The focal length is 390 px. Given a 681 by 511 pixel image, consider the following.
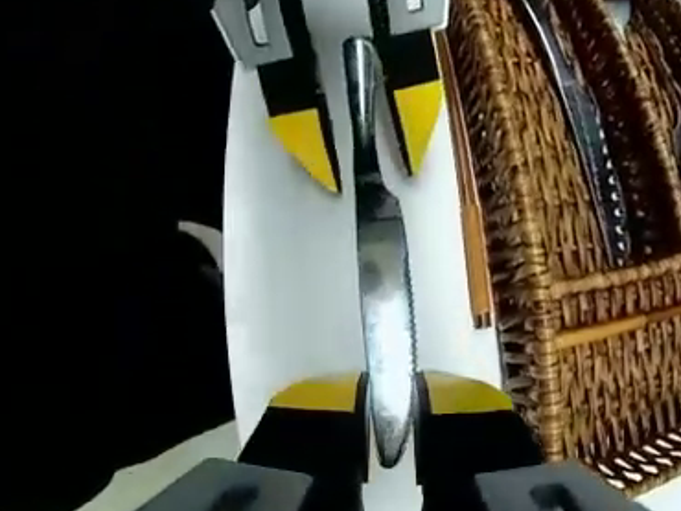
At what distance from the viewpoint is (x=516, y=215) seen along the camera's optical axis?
13.7 cm

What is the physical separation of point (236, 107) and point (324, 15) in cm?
8.7

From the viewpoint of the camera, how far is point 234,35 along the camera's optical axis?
0.125m

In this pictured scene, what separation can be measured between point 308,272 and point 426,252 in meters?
0.057

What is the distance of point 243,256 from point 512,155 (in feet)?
0.442

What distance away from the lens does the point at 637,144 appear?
148 millimetres

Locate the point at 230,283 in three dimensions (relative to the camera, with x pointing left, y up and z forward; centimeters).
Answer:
(5.5, -1.5, 19.1)

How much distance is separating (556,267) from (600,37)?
0.136 metres

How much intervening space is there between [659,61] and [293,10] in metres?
0.249

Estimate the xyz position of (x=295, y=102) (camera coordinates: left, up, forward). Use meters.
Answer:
(0.019, 0.060, 0.145)

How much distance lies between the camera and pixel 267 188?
0.656 ft

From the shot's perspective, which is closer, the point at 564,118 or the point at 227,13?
the point at 227,13

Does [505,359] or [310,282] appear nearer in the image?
[505,359]

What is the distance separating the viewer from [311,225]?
193 millimetres

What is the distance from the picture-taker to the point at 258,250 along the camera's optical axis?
0.193 meters

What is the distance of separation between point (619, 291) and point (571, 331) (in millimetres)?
37

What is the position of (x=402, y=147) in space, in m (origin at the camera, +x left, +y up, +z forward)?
(-0.027, 0.048, 0.167)

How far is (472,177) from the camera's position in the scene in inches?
7.23

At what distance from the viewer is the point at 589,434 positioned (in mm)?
150

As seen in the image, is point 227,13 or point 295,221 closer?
point 227,13

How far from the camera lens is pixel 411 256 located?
0.600 ft
